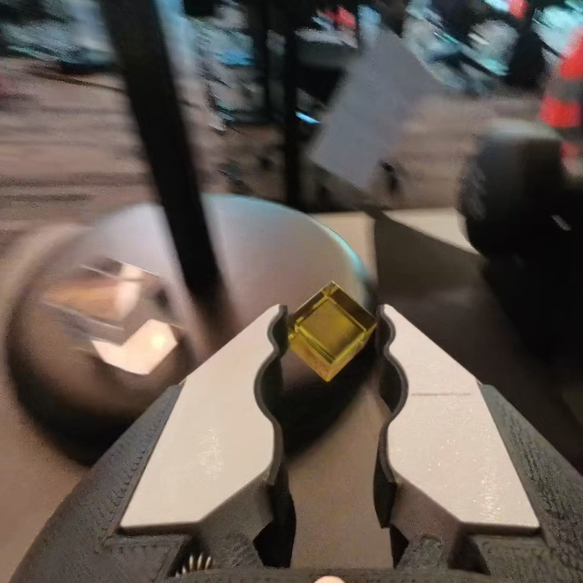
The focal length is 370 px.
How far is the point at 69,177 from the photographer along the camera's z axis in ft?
6.30

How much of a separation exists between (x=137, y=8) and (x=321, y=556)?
24.2 cm

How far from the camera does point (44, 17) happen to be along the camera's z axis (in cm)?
383.7

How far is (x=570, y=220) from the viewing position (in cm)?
20.8

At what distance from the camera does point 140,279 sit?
19.9 cm

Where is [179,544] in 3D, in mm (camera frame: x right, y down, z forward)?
(-18, 42, 58)

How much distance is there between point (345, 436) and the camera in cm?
20.7

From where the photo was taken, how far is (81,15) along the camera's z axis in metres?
4.30

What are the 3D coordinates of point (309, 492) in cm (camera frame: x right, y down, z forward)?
(1.0, 10.8, 18.4)

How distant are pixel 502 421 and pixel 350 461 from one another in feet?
0.46

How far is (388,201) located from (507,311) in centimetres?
164.3

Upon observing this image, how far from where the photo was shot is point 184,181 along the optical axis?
209mm

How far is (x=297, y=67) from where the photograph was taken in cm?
134.0

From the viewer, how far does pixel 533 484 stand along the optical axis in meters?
0.06

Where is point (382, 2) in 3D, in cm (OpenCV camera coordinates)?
(28.1, -82.3, 118.8)
